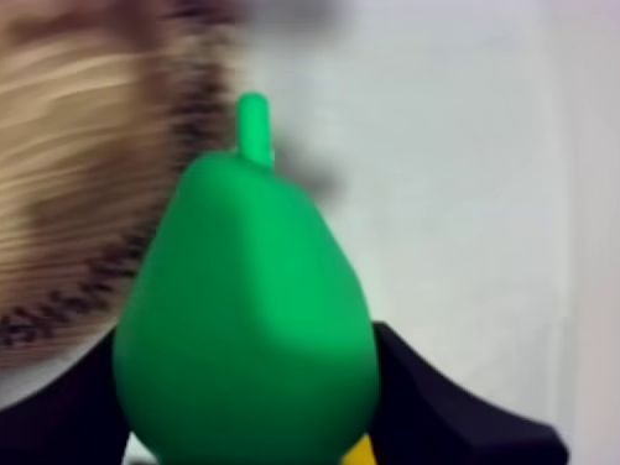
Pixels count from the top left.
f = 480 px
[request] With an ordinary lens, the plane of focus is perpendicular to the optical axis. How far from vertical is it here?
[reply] 65°
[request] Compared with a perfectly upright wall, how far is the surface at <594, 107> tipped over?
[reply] 90°
